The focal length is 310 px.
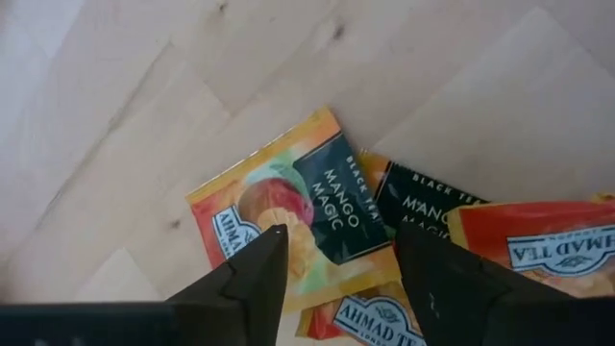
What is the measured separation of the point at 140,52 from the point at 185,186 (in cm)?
6.5

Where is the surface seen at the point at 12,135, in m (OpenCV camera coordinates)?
(-0.171, -0.024, 0.177)

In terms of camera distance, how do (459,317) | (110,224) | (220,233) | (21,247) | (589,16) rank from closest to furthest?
(459,317)
(589,16)
(220,233)
(110,224)
(21,247)

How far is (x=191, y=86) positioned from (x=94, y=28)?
6.2 centimetres

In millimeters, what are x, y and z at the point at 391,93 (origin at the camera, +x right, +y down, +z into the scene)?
(29, -30, 111)

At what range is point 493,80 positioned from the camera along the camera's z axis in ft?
0.331

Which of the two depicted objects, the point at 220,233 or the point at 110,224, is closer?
the point at 220,233

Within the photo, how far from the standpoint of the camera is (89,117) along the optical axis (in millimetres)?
157

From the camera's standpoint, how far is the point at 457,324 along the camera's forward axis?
6.8 cm

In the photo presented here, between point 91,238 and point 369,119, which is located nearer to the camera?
point 369,119

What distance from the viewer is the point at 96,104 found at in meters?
0.155

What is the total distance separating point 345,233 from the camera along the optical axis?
112 mm

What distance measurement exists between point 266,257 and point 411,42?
0.281ft

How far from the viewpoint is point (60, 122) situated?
0.539 feet

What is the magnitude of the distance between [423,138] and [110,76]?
0.147 metres

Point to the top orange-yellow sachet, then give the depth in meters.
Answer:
(259, 216), 0.125 meters

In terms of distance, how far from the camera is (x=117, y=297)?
16.9cm

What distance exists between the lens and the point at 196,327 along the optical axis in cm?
4.1
